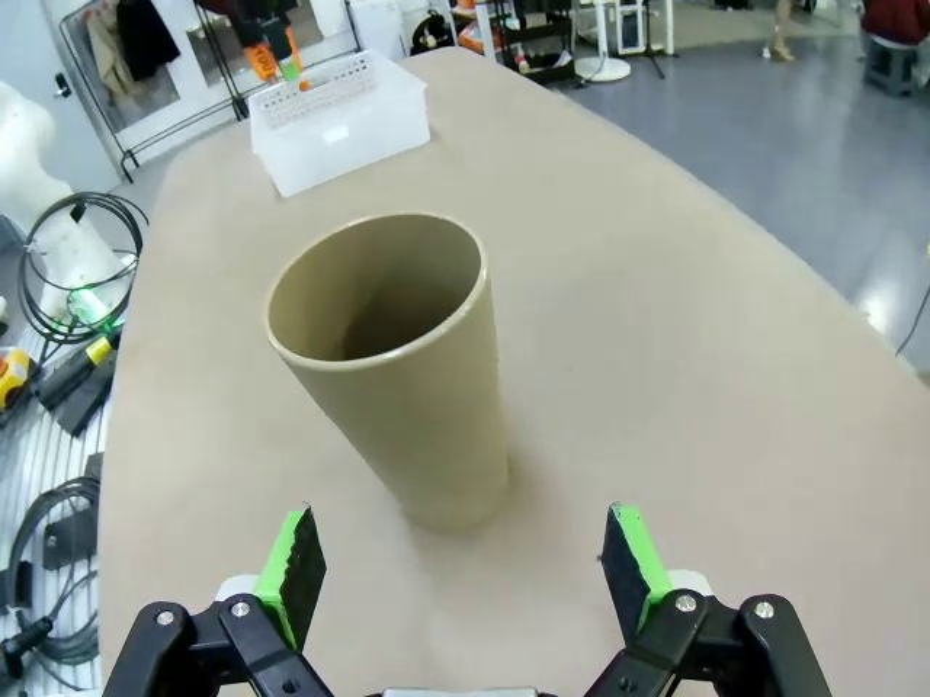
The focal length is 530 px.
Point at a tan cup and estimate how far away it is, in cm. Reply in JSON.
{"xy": [379, 318], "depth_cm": 24.7}
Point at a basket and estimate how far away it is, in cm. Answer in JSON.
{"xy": [314, 141], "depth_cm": 54.0}
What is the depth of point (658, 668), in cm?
8.1
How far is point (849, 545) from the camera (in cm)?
23.1
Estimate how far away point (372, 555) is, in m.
0.29
